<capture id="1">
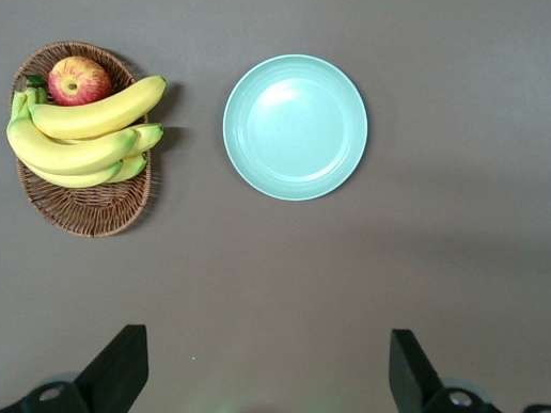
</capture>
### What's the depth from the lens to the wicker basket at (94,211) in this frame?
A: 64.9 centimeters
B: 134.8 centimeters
A

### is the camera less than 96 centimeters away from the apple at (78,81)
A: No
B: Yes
B

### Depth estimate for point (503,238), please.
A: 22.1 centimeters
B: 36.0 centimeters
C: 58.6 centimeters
C

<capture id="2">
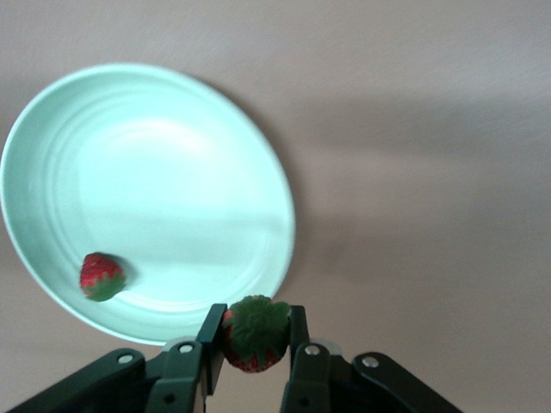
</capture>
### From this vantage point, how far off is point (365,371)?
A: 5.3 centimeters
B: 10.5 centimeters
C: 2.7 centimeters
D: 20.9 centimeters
B

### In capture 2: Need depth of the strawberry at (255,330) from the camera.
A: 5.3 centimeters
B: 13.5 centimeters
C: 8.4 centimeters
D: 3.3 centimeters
B

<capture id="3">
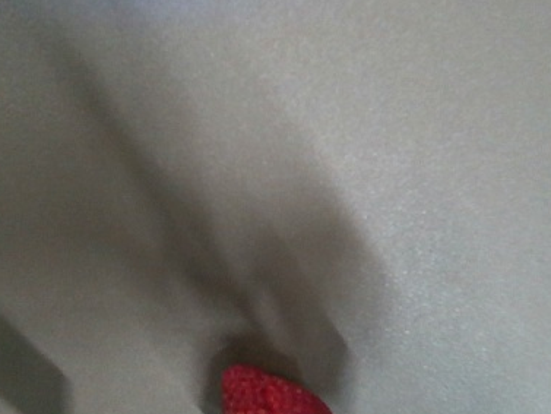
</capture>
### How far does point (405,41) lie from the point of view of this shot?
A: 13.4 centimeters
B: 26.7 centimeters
A

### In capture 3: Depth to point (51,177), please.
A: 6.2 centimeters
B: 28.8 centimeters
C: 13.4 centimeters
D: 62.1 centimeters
C

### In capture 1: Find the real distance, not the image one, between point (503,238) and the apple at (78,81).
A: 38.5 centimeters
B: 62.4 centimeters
B

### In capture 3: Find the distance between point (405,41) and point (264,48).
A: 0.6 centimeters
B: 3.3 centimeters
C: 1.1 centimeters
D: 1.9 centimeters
B

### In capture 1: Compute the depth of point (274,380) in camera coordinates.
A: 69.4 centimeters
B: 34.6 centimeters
A

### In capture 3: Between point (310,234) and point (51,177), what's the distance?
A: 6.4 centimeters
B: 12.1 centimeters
A

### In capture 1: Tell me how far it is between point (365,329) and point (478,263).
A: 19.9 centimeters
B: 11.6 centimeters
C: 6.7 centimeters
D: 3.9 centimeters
A

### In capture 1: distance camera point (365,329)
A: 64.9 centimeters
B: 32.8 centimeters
A

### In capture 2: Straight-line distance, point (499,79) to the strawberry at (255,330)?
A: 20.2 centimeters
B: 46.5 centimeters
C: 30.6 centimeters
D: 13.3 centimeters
A

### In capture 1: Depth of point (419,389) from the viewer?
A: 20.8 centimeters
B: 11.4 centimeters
B

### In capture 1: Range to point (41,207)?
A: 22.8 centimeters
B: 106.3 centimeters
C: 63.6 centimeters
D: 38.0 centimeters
C

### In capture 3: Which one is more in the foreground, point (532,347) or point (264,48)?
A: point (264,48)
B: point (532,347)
A

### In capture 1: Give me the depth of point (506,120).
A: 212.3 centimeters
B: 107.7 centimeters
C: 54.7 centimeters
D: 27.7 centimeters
C

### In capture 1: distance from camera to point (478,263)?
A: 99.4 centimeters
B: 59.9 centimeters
B

